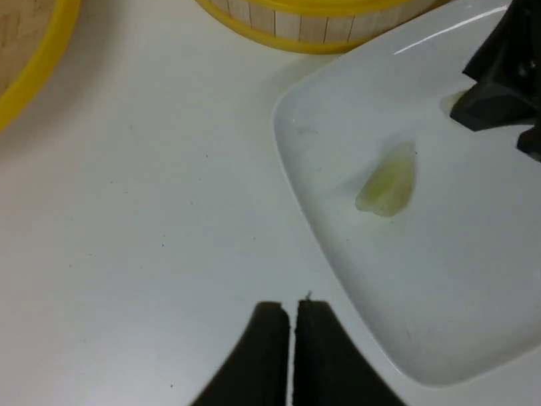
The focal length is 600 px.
- point (376,262) depth: 16.4 in
- point (232,187) depth: 16.9 in
- point (324,122) depth: 17.0 in
- point (172,31) depth: 17.9 in
- point (98,140) depth: 17.2 in
- point (152,167) depth: 17.1 in
- point (254,372) z distance from camera: 3.4 in
- est. distance point (232,187) to point (254,372): 13.6 in
